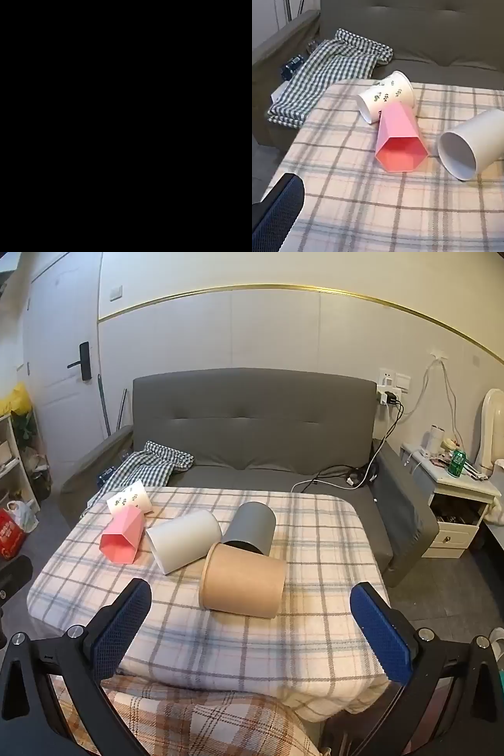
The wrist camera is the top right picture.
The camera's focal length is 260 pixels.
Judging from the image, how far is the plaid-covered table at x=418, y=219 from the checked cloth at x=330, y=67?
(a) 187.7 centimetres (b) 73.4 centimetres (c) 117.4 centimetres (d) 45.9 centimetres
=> (b)
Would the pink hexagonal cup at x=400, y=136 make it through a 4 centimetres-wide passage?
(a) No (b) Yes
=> (a)
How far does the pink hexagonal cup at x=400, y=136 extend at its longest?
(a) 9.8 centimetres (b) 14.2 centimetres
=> (a)
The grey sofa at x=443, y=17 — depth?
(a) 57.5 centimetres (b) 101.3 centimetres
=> (b)
